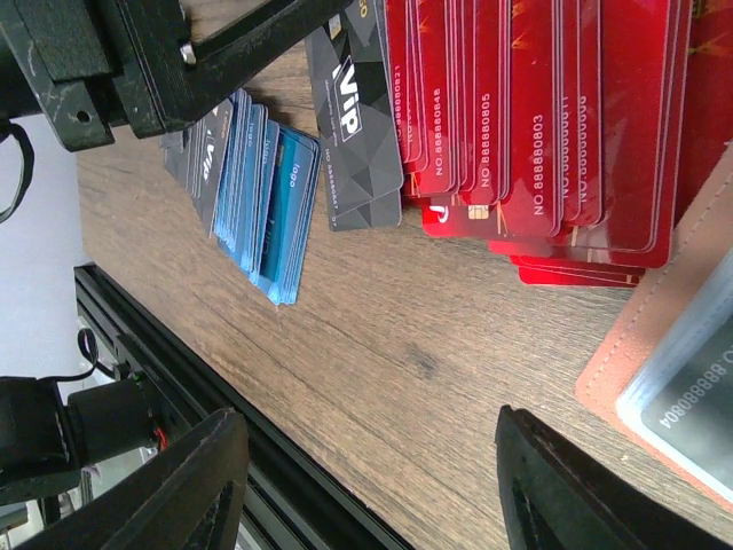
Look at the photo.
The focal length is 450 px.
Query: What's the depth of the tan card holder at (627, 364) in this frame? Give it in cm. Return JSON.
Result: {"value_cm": 11.8}
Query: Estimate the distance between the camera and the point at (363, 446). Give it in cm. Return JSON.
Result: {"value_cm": 21.2}
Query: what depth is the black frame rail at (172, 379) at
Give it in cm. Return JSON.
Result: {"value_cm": 37.8}
